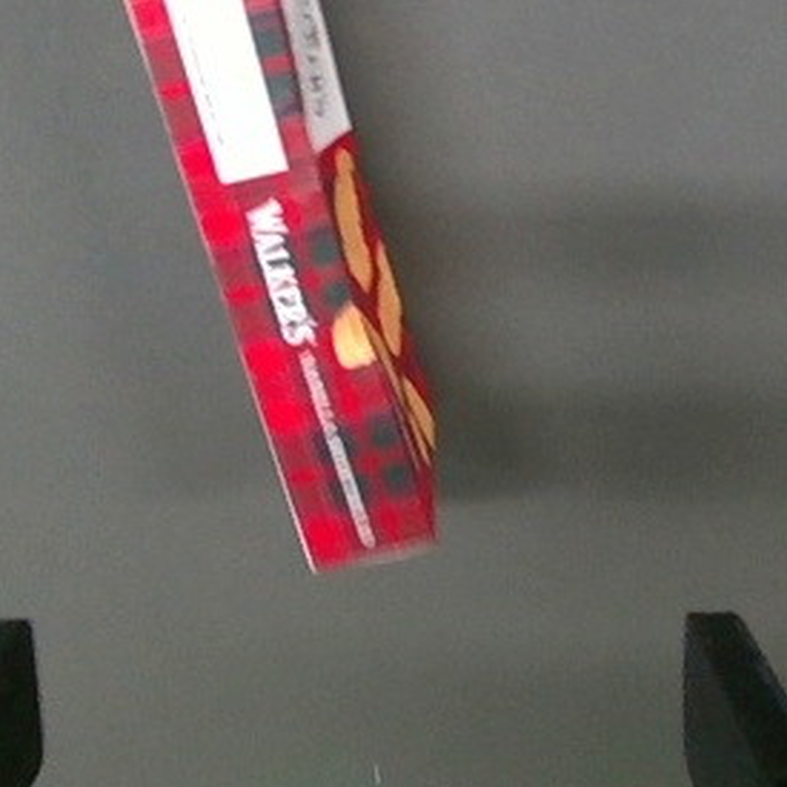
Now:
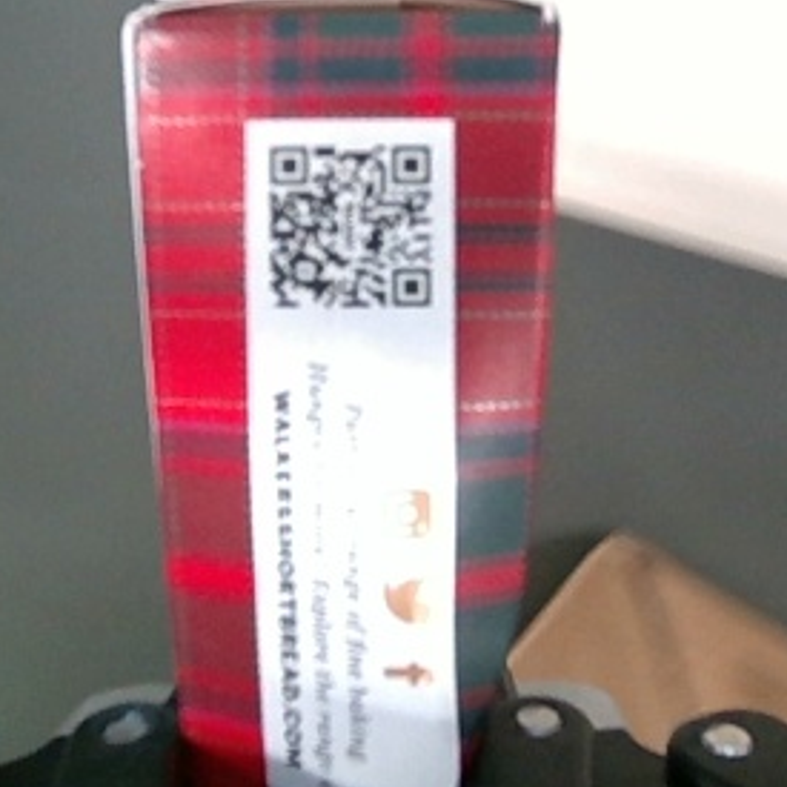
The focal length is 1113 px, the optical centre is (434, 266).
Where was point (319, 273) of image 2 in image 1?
moved
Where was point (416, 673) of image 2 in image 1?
moved
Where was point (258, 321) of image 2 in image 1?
moved
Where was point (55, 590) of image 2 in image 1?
out of view
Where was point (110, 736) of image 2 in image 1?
on the gripper
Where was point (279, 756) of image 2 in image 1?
moved
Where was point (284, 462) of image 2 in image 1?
moved
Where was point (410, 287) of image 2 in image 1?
moved
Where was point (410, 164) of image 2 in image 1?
moved
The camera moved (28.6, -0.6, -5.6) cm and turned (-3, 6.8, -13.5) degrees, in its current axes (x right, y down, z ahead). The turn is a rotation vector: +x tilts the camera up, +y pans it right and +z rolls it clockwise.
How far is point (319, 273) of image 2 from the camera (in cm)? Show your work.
In image 1: it moved, so can't triangulate
Depth by eye ~ 10.9 cm
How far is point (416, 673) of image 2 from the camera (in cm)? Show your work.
In image 1: it moved, so can't triangulate
Depth by eye ~ 11.4 cm
